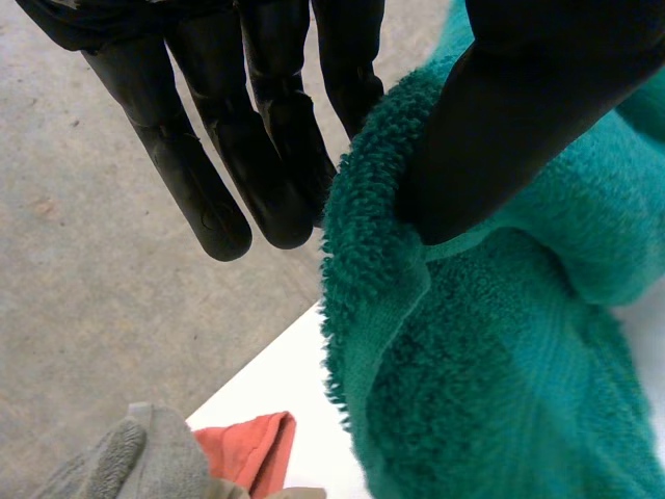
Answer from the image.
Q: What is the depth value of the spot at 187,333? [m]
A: The spot at 187,333 sits about 0.711 m away.
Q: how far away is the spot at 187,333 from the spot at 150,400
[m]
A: Approximately 0.126 m.
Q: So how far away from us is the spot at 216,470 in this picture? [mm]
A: The camera is 470 mm from the spot at 216,470.
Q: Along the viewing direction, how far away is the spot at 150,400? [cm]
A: Roughly 68.8 cm from the viewpoint.
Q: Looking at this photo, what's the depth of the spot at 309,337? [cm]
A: Around 68.4 cm.
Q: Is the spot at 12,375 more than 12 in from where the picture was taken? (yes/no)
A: yes
